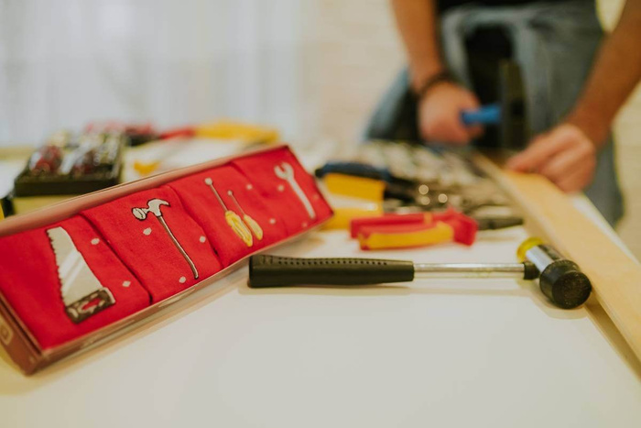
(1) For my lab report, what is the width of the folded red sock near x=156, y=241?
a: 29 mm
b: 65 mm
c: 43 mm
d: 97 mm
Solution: b: 65 mm
